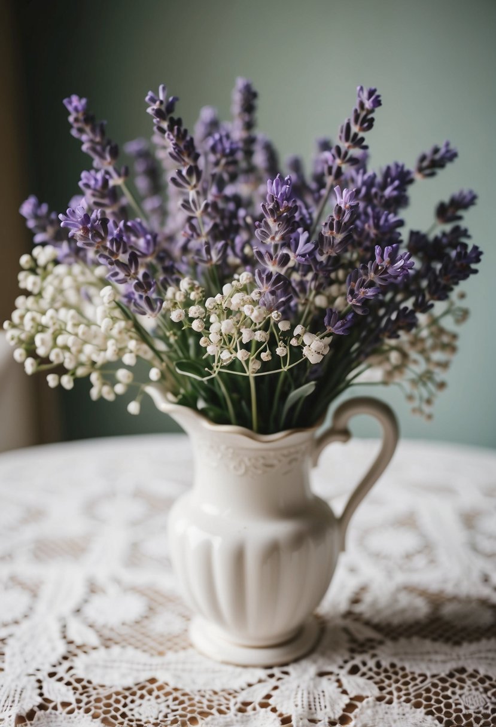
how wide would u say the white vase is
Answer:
Approx. 14.9 cm
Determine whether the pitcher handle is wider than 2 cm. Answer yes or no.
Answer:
Yes
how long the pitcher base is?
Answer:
Approx. 7.8 cm
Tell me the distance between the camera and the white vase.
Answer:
Approx. 67.7 cm
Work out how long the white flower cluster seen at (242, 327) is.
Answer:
Approx. 9.3 cm
